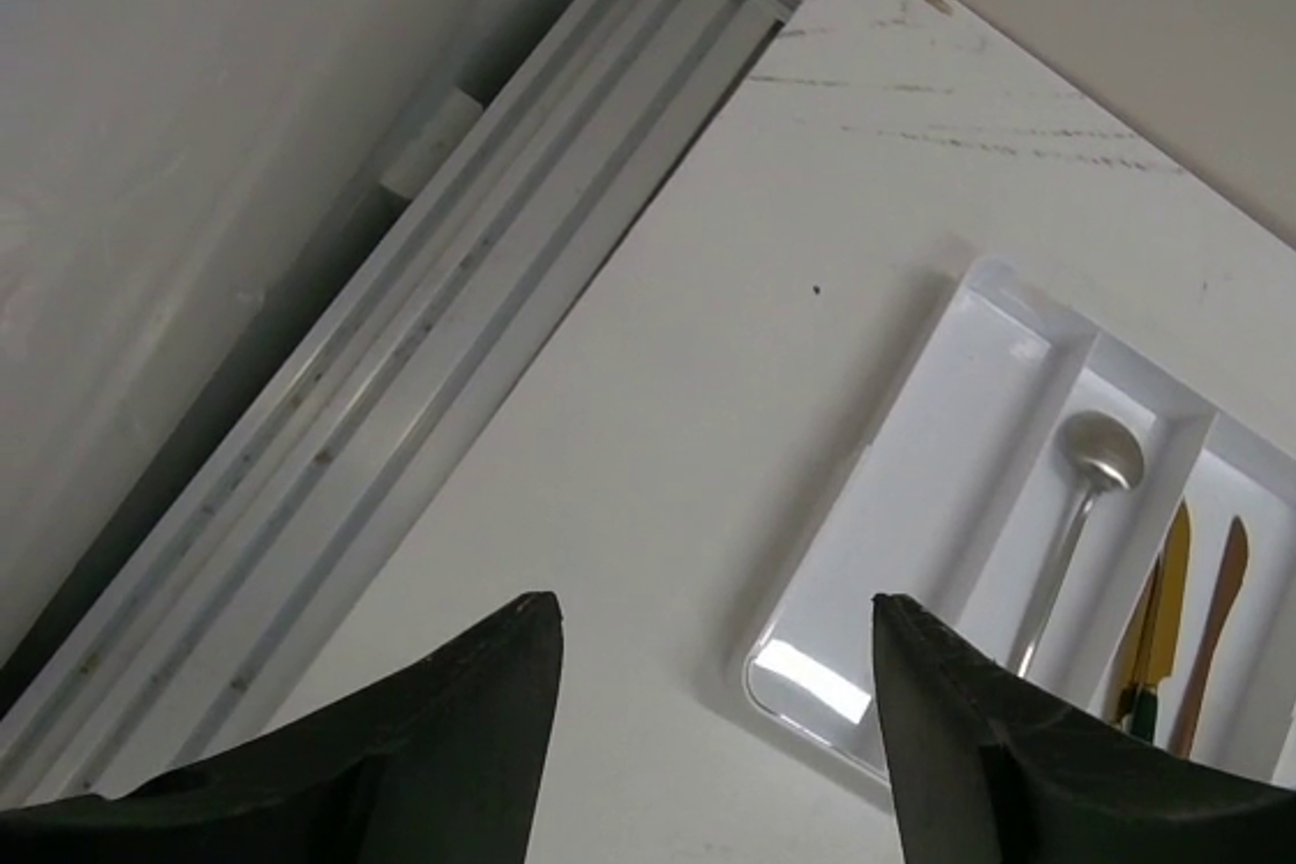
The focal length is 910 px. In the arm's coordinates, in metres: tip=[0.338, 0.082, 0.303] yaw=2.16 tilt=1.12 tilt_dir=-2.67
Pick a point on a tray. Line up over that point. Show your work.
Tray: pixel (920, 483)
Where the gripper would land: (595, 681)
Gap right in the image ≈ 0.166 m
Gap up in the image ≈ 0.102 m
Image right, in the arm's axes = (cos(yaw), sin(yaw)) = (cos(2.16), sin(2.16)) = (-0.556, 0.831)
Image up, in the arm's axes = (-sin(yaw), cos(yaw)) = (-0.831, -0.556)
Move = gap right × image right + gap up × image up = 0.166 × (-0.556, 0.831) + 0.102 × (-0.831, -0.556) = (-0.177, 0.081) m
Target = tip + move = (0.338, 0.082) + (-0.177, 0.081) = (0.161, 0.163) m
Distance to move = √((-0.177)² + 0.081²) = 0.195 m
Lined up to begin with (within 0.02 m)? 0.195 ≥ 0.02, so no
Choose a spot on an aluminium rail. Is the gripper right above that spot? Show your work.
Aluminium rail: pixel (347, 410)
Where the gripper would land: (595, 681)
Gap right in the image ≈ -0.122 m
Gap up in the image ≈ 0.132 m
Image right, in the arm's axes = (cos(yaw), sin(yaw)) = (cos(2.16), sin(2.16)) = (-0.556, 0.831)
Image up, in the arm's axes = (-sin(yaw), cos(yaw)) = (-0.831, -0.556)
Move = gap right × image right + gap up × image up = -0.122 × (-0.556, 0.831) + 0.132 × (-0.831, -0.556) = (-0.042, -0.175) m
Target = tip + move = (0.338, 0.082) + (-0.042, -0.175) = (0.296, -0.093) m
Distance to move = √((-0.042)² + (-0.175)²) = 0.180 m
Lined up (within 0.02 m)? 0.180 ≥ 0.02, so no
